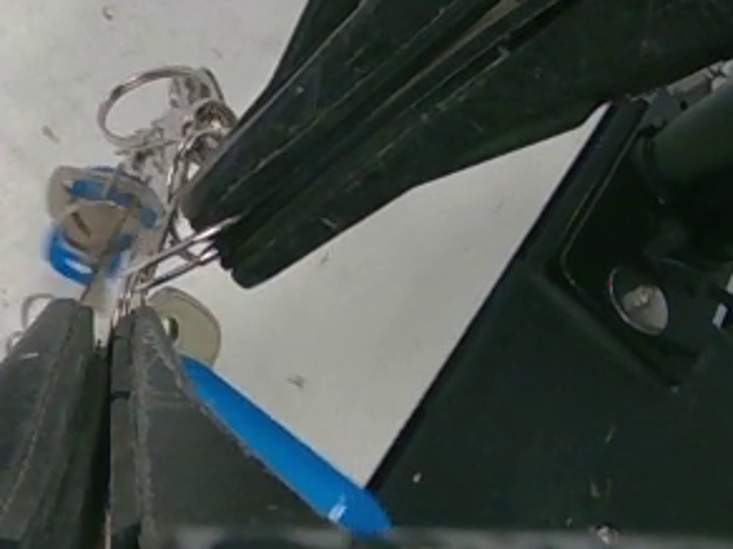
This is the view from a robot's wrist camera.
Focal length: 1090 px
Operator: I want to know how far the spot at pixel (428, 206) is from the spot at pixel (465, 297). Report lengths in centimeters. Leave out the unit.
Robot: 3.8
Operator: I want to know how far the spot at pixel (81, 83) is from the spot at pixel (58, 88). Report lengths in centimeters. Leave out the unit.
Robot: 0.9
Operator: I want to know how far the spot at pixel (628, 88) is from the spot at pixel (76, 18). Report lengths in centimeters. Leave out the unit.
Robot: 27.7
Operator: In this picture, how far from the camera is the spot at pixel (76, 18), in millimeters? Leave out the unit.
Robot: 377
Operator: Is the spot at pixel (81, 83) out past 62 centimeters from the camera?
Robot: no
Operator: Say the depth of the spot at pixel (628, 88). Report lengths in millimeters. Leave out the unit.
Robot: 147
